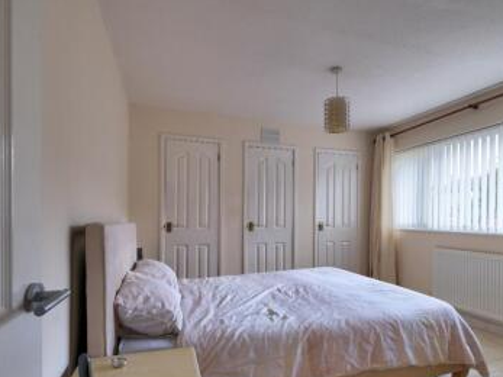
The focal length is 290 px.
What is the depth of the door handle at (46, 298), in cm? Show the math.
Endpoints: (23, 296), (69, 296)
Actual size ~ 7.4 cm
Apparent size = 69 - 23 = 46 px
Distance from the camera = focal length * actual size / apparent size = 290 * 7.4 / 46 = 46.7 cm
